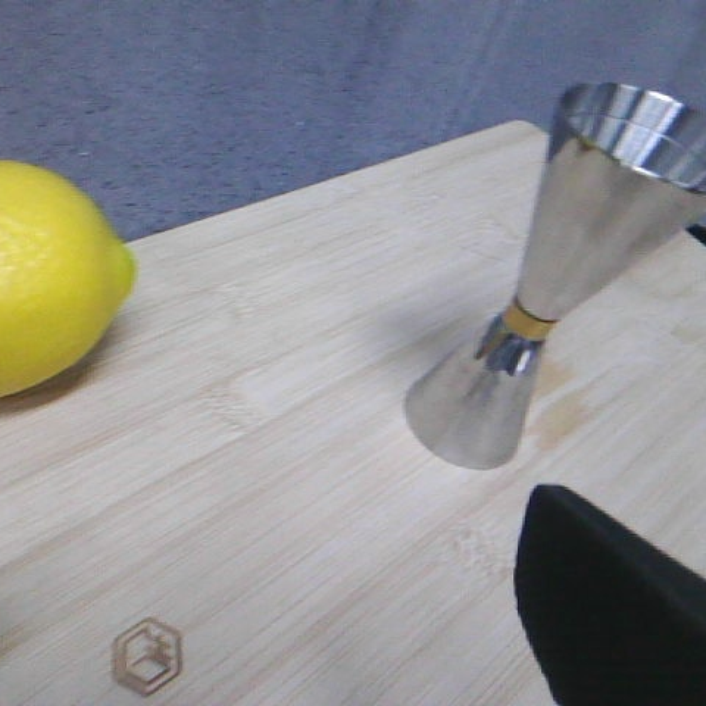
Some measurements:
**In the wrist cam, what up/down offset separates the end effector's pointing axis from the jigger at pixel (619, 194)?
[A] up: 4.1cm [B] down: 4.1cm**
[A]

